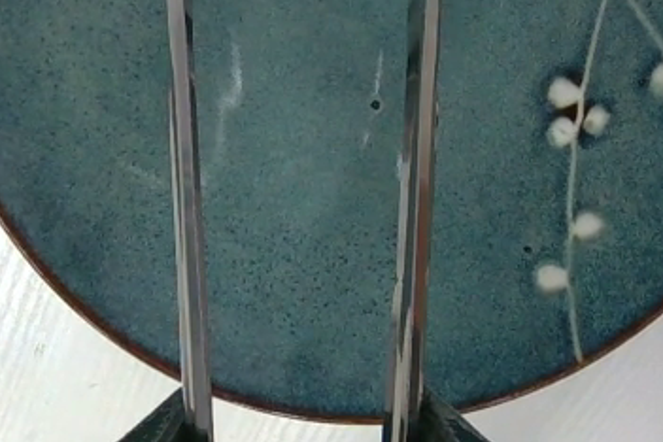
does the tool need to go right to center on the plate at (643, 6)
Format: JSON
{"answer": true}
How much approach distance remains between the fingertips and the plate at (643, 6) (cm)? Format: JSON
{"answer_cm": 9.2}
